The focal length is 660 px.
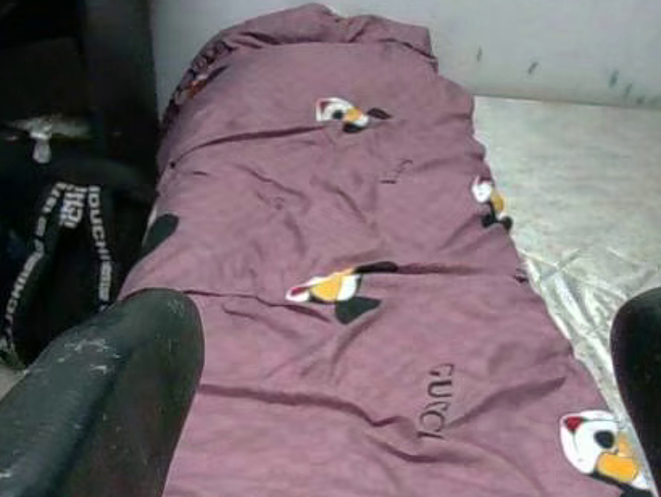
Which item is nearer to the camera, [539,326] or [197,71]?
[539,326]

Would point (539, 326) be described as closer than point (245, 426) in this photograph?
No

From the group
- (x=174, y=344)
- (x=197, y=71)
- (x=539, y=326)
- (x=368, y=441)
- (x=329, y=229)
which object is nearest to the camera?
(x=174, y=344)

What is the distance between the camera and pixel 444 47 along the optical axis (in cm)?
136.8

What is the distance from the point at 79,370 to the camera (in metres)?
0.070

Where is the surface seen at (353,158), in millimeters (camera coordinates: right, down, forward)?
(35, -134, 1003)

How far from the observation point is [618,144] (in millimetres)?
1228

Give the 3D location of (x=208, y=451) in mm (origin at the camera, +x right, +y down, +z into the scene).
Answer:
(-100, 166, 535)

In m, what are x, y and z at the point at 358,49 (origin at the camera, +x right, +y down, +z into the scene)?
(0.053, -0.373, 1.255)

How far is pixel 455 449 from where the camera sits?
0.540 meters

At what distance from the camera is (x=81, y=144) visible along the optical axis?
3.572 feet

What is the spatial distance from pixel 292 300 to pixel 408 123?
1.720 feet

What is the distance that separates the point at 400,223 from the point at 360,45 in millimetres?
540

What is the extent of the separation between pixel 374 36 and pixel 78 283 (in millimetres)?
710

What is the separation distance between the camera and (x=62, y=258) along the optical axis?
1.074 m

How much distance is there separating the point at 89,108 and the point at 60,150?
0.089m

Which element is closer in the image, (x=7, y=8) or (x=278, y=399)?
(x=278, y=399)

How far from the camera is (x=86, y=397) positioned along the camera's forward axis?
66mm

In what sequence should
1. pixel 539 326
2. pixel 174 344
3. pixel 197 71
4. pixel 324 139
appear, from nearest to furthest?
pixel 174 344
pixel 539 326
pixel 324 139
pixel 197 71

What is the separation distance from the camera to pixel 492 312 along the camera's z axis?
0.701m

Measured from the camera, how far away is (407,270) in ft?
2.508

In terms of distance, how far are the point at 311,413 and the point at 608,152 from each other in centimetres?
87.3

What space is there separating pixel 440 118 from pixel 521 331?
0.575 m
